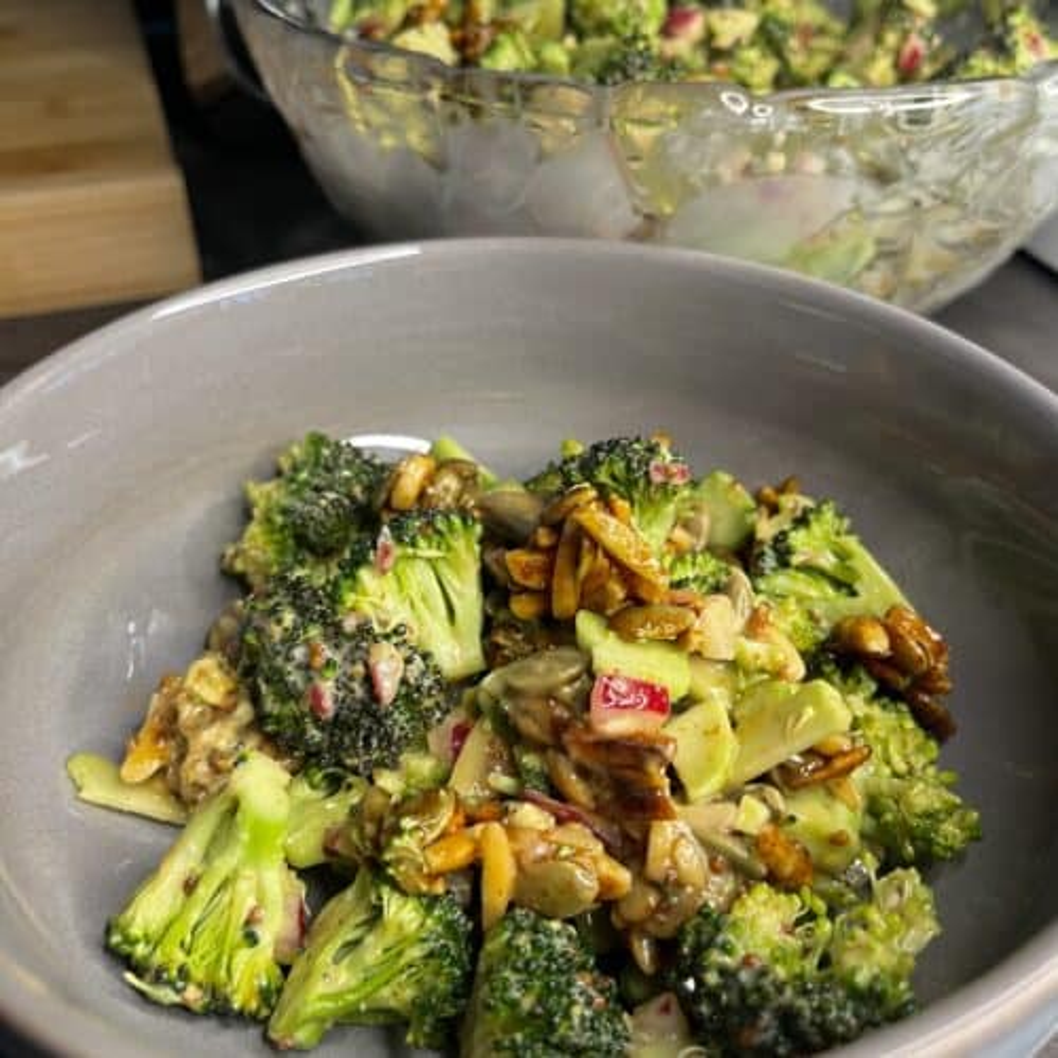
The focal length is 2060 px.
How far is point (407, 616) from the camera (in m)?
0.351
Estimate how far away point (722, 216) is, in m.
0.424
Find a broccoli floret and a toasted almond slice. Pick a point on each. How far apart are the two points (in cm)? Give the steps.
Broccoli floret: at (216, 902), depth ≈ 31.9 cm
Toasted almond slice: at (496, 872), depth ≈ 30.7 cm
Gap across the image ≈ 4.4 cm
Depth gap = 31.9 - 30.7 = 1.2 cm
Distance = sqrt(gap across the image^2 + depth gap^2) = sqrt(4.4^2 + 1.2^2) = 4.6 cm
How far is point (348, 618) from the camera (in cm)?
34.5
